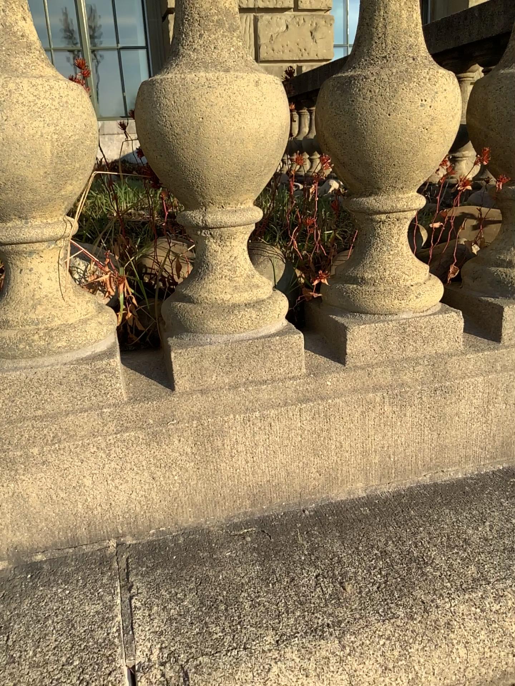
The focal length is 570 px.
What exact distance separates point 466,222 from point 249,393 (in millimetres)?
532

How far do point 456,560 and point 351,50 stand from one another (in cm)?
71

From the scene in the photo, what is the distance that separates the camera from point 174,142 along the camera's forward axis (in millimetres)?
708

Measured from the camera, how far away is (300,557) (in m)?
0.75

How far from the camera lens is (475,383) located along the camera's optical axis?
2.86 feet

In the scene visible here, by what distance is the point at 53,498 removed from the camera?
0.75 metres

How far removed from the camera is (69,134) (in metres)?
0.67

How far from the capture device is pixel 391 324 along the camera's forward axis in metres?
0.84

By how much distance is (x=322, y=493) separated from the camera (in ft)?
2.79

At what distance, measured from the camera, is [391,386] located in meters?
0.84

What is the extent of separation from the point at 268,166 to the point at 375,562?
538mm

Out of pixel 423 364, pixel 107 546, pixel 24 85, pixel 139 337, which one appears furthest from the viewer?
pixel 139 337

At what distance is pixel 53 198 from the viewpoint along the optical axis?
0.70m

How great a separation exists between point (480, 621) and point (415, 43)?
0.74m

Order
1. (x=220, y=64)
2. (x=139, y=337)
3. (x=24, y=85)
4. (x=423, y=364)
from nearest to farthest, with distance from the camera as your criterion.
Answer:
1. (x=24, y=85)
2. (x=220, y=64)
3. (x=423, y=364)
4. (x=139, y=337)

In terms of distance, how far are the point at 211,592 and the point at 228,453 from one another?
18cm

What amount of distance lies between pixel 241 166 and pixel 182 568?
0.52 m

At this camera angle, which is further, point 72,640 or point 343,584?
point 343,584

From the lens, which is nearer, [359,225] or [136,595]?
[136,595]

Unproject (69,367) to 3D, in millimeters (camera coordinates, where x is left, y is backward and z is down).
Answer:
(241, -737, 41)

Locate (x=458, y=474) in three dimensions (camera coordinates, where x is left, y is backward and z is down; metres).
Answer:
(-0.32, -0.90, 0.22)

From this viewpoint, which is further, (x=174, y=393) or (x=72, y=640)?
(x=174, y=393)

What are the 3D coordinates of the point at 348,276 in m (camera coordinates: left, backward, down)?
(-0.14, -0.88, -0.09)
